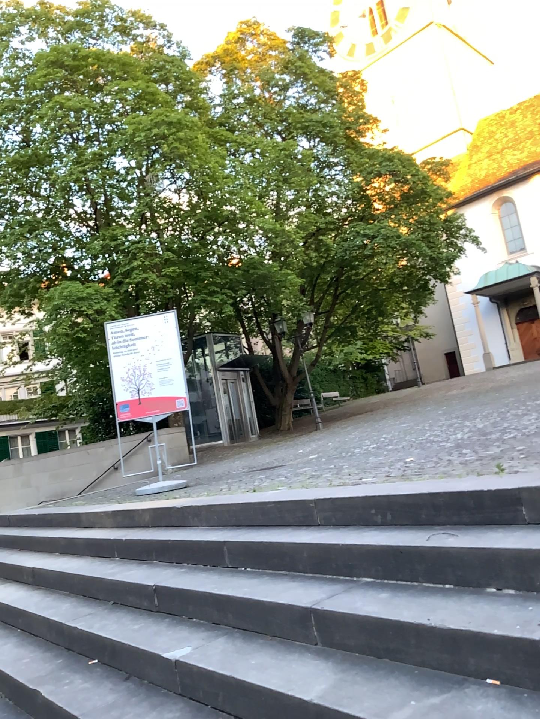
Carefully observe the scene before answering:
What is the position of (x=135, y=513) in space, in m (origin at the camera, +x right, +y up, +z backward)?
(-1.03, -1.25, -4.57)

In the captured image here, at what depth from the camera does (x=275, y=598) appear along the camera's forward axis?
8.18 feet

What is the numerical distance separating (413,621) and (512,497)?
2.40 ft

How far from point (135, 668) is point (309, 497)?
3.89ft

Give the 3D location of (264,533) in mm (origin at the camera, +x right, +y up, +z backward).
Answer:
(-24, -1016, -3307)

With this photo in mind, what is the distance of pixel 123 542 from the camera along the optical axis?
4.26m

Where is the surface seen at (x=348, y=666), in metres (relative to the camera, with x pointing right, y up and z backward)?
(0.27, -1.06, -2.01)

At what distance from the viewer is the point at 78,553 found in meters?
4.41

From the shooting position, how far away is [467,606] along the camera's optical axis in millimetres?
1928

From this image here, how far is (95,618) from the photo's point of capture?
333 centimetres

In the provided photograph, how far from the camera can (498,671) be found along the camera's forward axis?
1.70 metres

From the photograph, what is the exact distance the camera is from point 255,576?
113 inches

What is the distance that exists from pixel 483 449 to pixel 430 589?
79.4 inches

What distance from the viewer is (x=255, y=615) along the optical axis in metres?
2.54

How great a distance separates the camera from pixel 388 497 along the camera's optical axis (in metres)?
2.83
